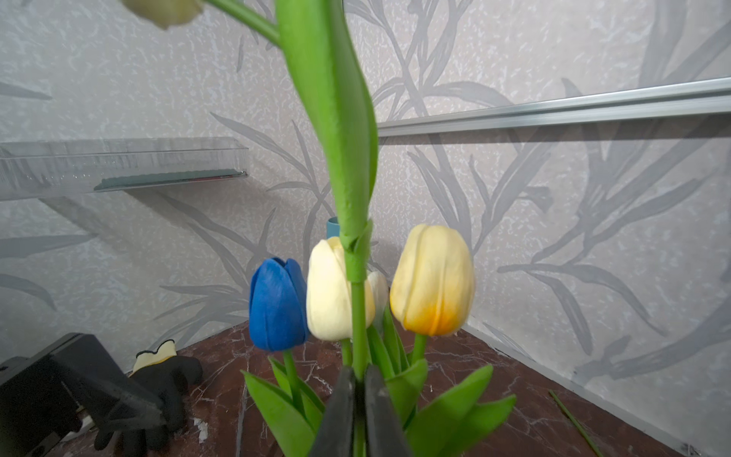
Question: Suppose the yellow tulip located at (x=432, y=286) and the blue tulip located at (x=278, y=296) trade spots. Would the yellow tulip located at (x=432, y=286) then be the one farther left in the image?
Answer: yes

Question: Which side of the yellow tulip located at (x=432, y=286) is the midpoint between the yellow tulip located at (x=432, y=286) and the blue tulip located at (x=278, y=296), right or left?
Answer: left

